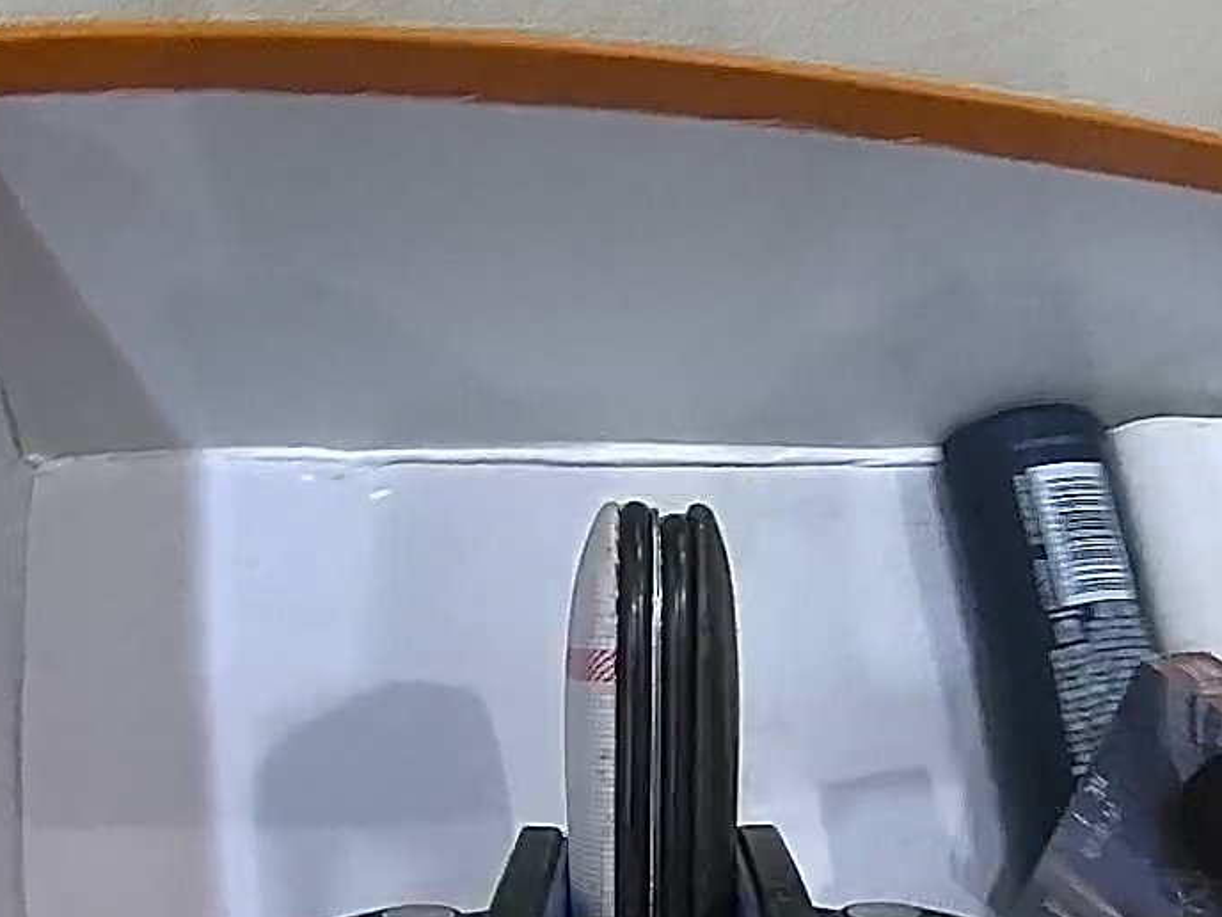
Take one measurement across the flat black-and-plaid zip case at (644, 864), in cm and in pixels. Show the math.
Physical size ≈ 1.7 cm
Edges: (569, 863), (736, 866)
Apparent size = √((736 - 569)² + (866 - 863)²) = 167 px
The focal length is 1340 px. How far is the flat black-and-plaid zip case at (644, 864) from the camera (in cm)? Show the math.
Distance = focal length · physical size / apparent size = 1340 · 1.7 / 167 = 13.6 cm
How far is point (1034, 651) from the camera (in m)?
0.255
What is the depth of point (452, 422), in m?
0.268
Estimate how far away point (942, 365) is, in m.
0.268
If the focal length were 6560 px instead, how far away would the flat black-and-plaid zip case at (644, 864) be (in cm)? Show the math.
Distance = focal length · physical size / apparent size = 6560 · 1.7 / 167 = 66.8 cm
